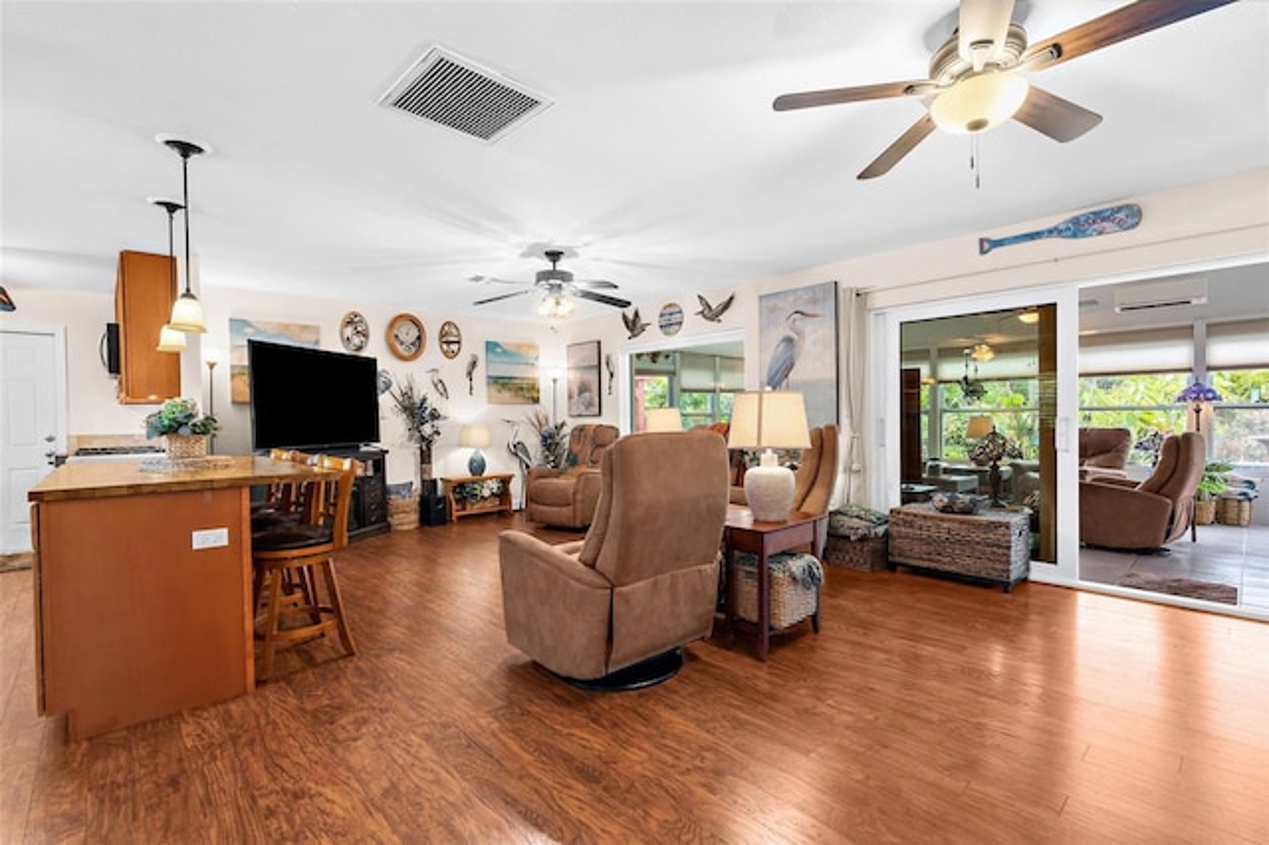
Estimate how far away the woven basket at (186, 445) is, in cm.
300.8
